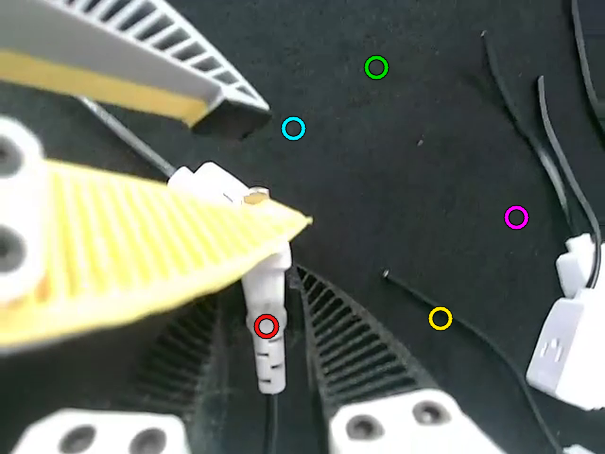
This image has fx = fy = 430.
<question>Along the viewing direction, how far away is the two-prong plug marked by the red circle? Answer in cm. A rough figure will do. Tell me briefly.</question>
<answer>The depth is 12 centimetres.</answer>
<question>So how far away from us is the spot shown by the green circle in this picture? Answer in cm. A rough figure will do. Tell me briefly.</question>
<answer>I'd say 24 centimetres.</answer>
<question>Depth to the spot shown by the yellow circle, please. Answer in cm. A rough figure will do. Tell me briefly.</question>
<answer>Somewhere near 22 centimetres.</answer>
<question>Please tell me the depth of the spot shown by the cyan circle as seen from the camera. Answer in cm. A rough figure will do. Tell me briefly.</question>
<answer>Close to 22 centimetres.</answer>
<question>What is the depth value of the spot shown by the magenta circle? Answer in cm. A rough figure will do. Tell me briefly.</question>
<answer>Around 24 centimetres.</answer>
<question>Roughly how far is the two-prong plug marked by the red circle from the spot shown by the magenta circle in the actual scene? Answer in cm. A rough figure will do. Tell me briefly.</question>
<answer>approx 18 centimetres</answer>
